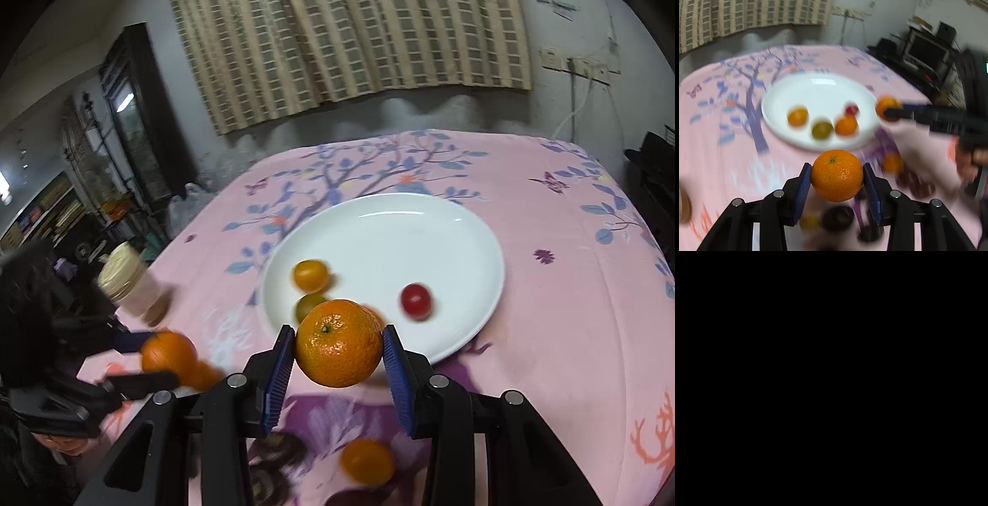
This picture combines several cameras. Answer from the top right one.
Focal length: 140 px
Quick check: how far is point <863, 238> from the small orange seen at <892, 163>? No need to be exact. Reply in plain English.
Straight line: 129 millimeters.
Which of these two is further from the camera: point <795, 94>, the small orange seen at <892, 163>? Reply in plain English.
It would be point <795, 94>.
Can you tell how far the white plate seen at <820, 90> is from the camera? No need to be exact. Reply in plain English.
363 millimeters or so.
